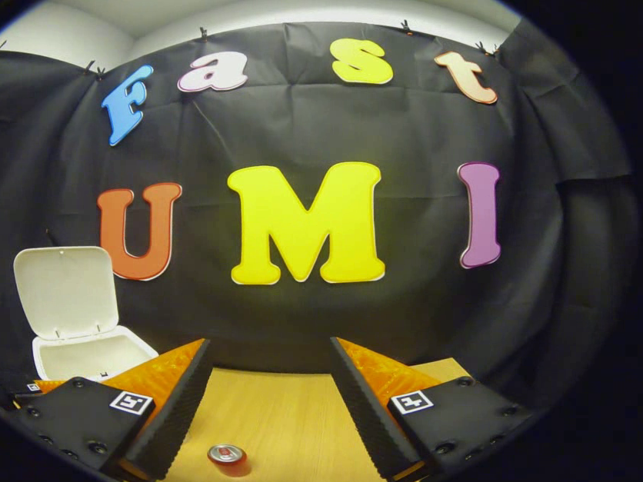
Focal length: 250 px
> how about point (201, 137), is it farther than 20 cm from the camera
yes
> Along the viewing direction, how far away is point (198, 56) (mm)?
561 mm
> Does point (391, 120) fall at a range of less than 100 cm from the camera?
yes
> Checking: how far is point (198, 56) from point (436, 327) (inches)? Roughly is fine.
50 in
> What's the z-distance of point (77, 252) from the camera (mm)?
261 mm
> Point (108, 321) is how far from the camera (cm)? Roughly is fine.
32 cm
